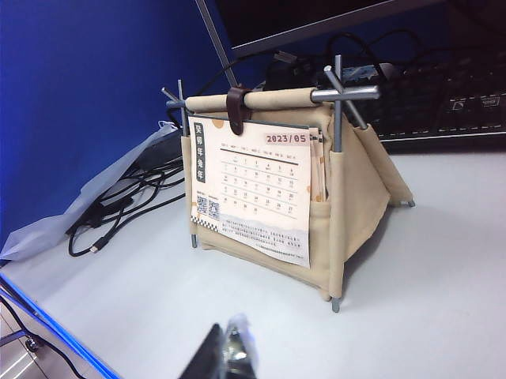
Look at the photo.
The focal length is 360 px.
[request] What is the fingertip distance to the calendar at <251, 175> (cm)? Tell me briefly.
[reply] From the end effector fingertips to the calendar at <251, 175> it is 21.9 centimetres.
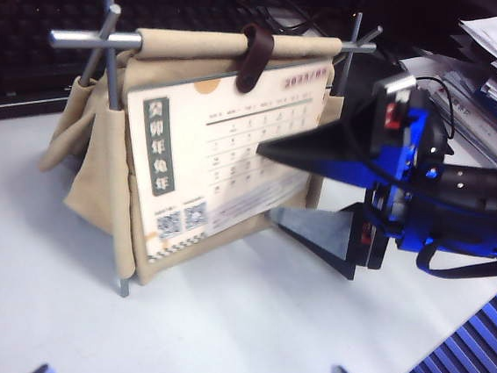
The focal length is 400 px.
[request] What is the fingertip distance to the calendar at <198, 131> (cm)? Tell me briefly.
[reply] From the end effector fingertips to the calendar at <198, 131> it is 15.8 centimetres.
